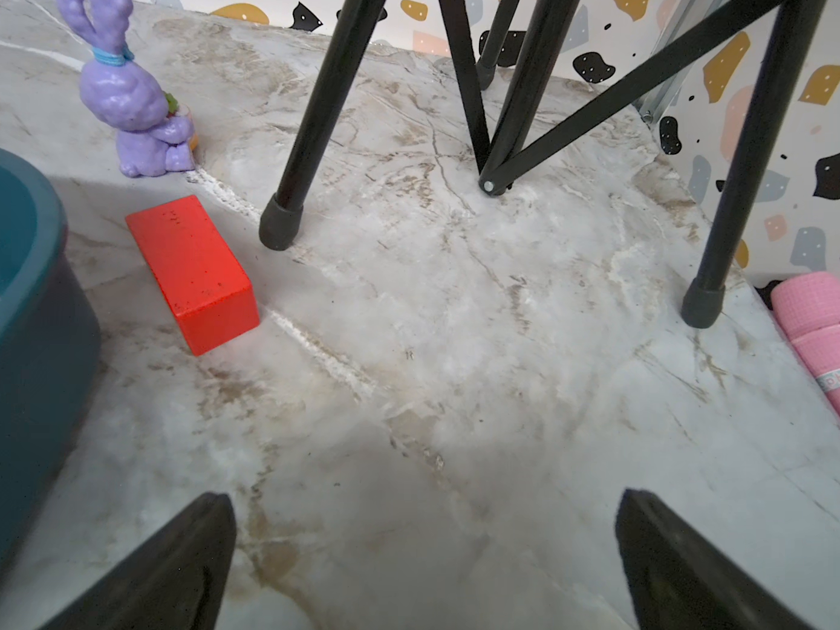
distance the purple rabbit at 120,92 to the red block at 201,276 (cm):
10
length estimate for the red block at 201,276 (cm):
6
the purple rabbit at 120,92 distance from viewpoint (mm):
187
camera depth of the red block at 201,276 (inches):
6
